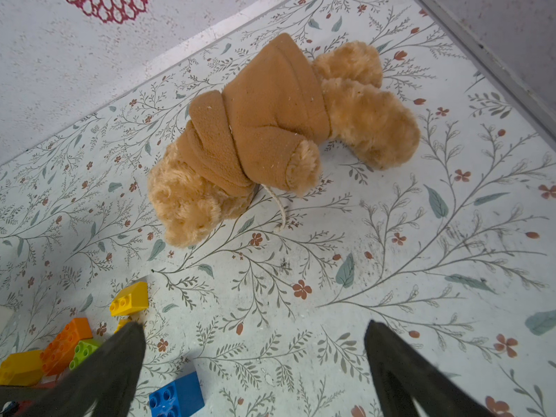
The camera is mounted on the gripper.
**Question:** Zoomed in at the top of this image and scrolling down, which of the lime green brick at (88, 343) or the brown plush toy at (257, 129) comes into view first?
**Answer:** The brown plush toy.

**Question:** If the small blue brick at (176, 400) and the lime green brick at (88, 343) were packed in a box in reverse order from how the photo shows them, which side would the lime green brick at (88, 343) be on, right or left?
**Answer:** Right.

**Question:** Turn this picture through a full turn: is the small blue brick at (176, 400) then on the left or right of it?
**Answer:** Left.

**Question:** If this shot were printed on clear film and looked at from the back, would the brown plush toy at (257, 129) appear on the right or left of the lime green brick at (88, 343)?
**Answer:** Left.

